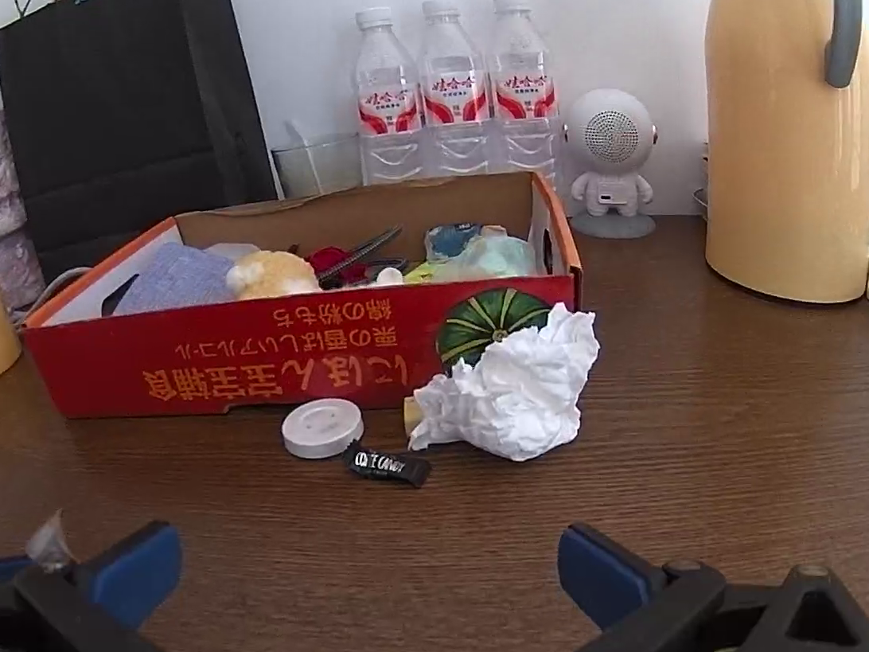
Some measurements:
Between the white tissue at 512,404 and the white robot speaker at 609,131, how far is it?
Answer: About 339 millimeters
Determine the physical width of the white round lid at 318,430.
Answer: About 40 millimeters
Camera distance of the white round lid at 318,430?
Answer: About 292 millimeters
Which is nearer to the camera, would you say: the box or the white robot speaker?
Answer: The box
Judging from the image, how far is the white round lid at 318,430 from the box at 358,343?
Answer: About 47 millimeters
